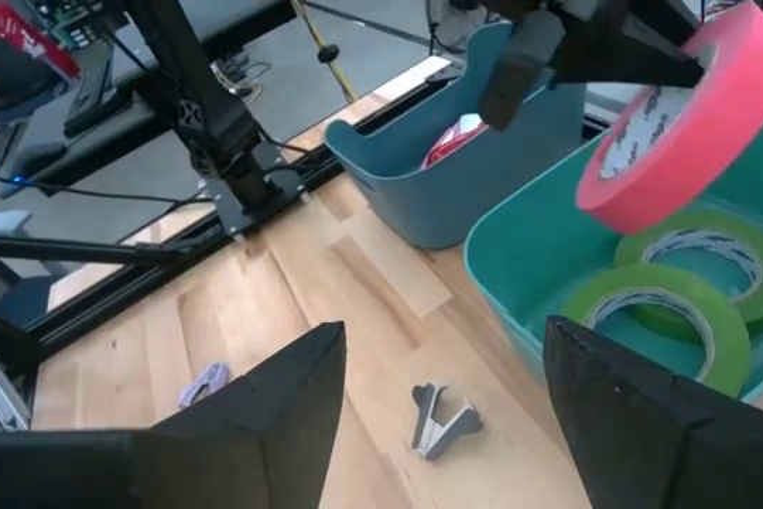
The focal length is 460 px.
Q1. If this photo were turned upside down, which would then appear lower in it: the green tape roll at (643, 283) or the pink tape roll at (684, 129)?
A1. the pink tape roll

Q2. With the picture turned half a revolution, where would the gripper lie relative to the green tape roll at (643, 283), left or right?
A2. right

